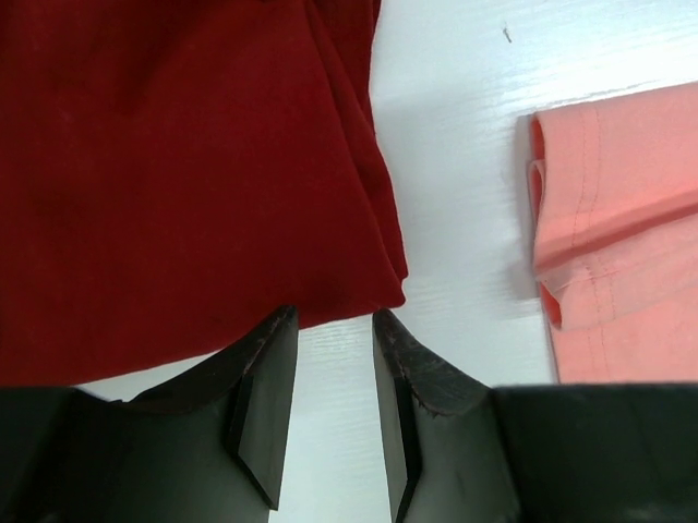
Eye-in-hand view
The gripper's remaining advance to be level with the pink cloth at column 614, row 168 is 6.4 centimetres.
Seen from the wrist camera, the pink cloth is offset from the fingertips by 11.8 centimetres right.
